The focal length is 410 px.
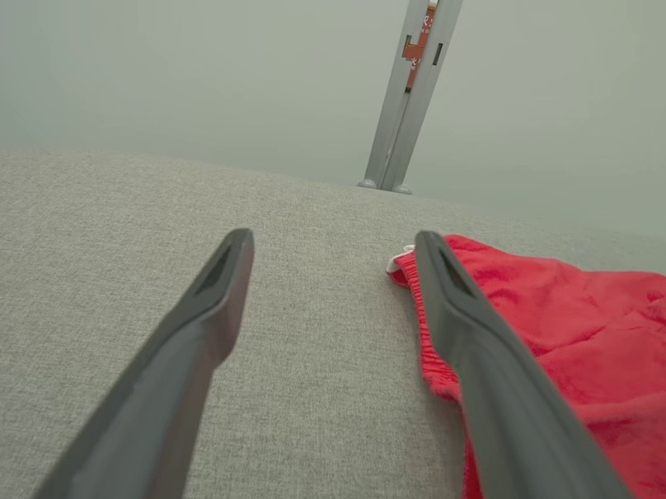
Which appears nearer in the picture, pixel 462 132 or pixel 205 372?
pixel 205 372

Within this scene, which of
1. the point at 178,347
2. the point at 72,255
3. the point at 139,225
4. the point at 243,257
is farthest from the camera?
the point at 139,225

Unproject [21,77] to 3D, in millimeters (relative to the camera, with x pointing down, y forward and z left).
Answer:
(-291, 626, 530)

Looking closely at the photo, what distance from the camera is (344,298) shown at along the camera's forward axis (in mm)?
275

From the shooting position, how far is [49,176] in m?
0.34

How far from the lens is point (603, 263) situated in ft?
1.29

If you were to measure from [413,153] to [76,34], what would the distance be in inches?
23.87

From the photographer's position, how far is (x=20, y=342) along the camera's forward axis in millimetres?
203

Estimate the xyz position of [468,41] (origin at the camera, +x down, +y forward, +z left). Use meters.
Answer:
(-0.340, 0.634, -0.222)

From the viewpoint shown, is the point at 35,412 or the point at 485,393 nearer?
the point at 485,393

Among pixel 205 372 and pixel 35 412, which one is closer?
pixel 205 372

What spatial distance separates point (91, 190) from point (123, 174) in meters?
0.04

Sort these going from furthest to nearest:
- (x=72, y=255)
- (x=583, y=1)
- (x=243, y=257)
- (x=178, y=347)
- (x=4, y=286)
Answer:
(x=583, y=1) > (x=72, y=255) > (x=4, y=286) > (x=243, y=257) > (x=178, y=347)

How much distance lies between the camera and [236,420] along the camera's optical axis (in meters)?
0.20

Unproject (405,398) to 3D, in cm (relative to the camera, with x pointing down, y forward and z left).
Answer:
(8.0, 22.3, -3.9)

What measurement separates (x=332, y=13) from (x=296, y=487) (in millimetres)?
636

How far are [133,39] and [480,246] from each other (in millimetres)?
627

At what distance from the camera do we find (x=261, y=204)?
0.36 meters

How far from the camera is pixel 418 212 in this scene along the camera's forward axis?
409mm

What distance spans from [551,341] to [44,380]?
27.0 cm

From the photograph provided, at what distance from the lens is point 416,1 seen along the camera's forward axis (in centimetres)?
59.7

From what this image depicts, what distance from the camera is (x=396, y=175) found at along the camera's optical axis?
0.77m

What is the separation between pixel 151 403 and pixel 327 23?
67.0cm
